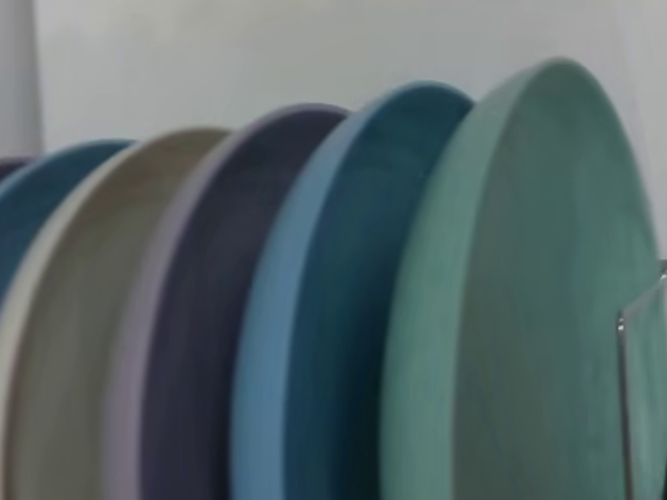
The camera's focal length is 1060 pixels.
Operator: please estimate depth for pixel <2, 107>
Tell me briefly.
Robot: The camera is 52.2 cm from pixel <2, 107>.
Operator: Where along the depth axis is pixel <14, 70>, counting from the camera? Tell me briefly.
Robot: Its depth is about 52.0 cm.
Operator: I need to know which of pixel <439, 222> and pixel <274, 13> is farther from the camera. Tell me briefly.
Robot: Probably pixel <274, 13>.
